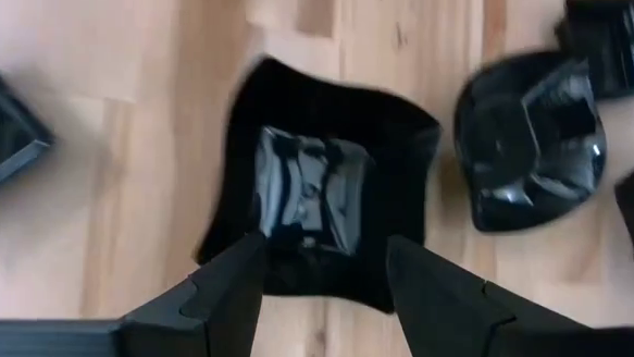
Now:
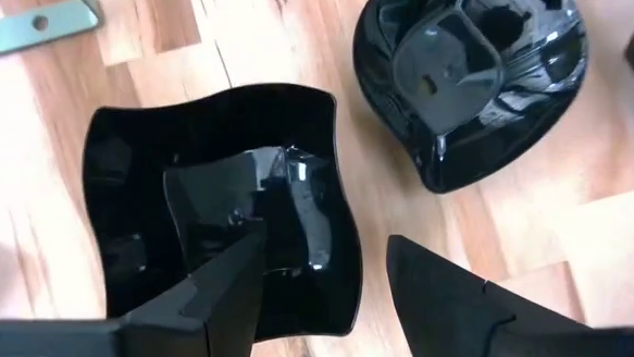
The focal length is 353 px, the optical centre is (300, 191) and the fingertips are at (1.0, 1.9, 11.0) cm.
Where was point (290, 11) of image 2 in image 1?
[407, 51]
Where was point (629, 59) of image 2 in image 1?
[616, 194]
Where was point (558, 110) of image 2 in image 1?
[566, 207]
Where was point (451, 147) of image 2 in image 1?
[491, 200]
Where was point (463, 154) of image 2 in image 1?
[498, 208]
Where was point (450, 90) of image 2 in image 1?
[504, 158]
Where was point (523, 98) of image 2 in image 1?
[548, 185]
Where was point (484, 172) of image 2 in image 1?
[511, 227]
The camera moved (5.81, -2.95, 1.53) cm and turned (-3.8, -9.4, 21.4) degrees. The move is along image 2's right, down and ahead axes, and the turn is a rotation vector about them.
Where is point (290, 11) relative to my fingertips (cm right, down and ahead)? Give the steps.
Same point in image 1: (407, 51)
Lens distortion: small
Without the rotation = (407, 51) rotated by (3.8, 9.4, -21.4) degrees = (407, -29)
Disparity in x = 407 - 290 = 117 px
Pixels from centre = 407 - 300 = 107 px
Depth = (focal length * move right - pixels from centre * move ahead) / disparity = (353 * 5.81 - 107 * 1.53) / 117 = (2050.93 - 163.71) / 117 = 1887.22 / 117 = 16.1 cm
Right of the camera = (x - centre x) * depth / focal length = (290 - 300) * 16.1 / 353 = -0.5 cm
Down from the camera = (y - centre y) * depth / focal length = (11 - 191) * 16.1 / 353 = -8.2 cm
Offset = (right, down, depth) - fingertips = (-0.5, -8.2, 16.1) - (1.0, 1.9, 11.0) = (-1.5, -10.1, 5.1) cm
Would closing now pinch that exact spot? no
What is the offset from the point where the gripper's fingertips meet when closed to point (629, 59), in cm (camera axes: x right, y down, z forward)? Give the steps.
Same point in image 1: (616, 194)
Lens distortion: small
Without the rotation = (616, 194) rotated by (3.8, 9.4, -21.4) degrees = (713, 18)
Disparity in x = 713 - 629 = 84 px
Pixels from centre = 713 - 300 = 413 px
Depth = (focal length * move right - pixels from centre * move ahead) / disparity = (353 * 5.81 - 413 * 1.53) / 84 = (2050.93 - 631.89) / 84 = 1419.04 / 84 = 16.9 cm
Right of the camera ~ 15.9 cm
Down from the camera ~ -6.4 cm
Offset = (right, down, depth) - fingertips = (15.9, -6.4, 16.9) - (1.0, 1.9, 11.0) = (14.9, -8.3, 5.9) cm
Would closing now pinch that exact spot? no
